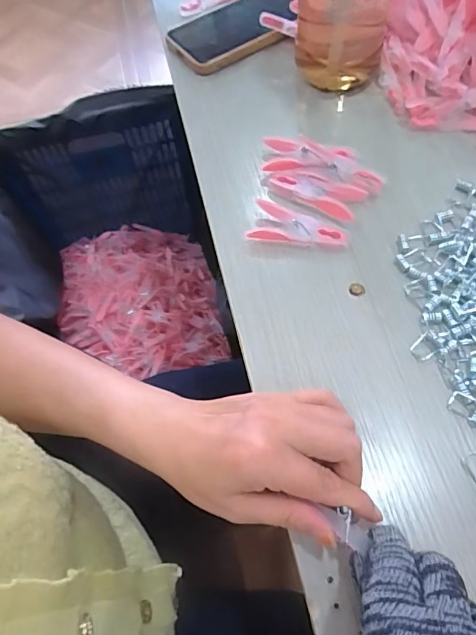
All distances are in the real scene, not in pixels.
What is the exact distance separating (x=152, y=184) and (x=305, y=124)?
792mm

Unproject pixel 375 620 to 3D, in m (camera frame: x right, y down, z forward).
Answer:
(0.058, 0.127, 0.178)

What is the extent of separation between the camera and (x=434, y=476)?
272 millimetres

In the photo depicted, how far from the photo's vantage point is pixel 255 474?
231 millimetres

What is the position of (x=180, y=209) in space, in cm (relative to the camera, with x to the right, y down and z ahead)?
(-14.8, -27.7, 123.3)

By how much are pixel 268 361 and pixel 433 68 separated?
30.6cm

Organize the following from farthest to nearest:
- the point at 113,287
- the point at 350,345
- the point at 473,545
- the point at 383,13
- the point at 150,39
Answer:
the point at 150,39
the point at 113,287
the point at 383,13
the point at 350,345
the point at 473,545

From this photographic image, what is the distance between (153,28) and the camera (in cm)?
168.2

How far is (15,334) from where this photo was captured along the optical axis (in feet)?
1.126

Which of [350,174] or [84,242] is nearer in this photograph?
[350,174]

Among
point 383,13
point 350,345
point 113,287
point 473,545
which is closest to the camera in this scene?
point 473,545

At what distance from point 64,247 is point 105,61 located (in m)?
0.886

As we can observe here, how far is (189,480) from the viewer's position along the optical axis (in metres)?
0.258

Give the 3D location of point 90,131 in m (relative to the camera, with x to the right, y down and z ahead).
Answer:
(-0.314, -0.394, 1.033)

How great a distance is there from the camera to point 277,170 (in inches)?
15.95

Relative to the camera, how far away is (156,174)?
1155 mm

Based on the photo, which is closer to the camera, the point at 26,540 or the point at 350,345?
the point at 26,540

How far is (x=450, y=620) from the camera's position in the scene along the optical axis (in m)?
0.171

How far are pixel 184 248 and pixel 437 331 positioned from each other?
953 millimetres

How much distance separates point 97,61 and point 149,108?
906 millimetres

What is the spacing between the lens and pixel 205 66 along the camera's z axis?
490 millimetres

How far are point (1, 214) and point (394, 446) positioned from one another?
3.008 ft
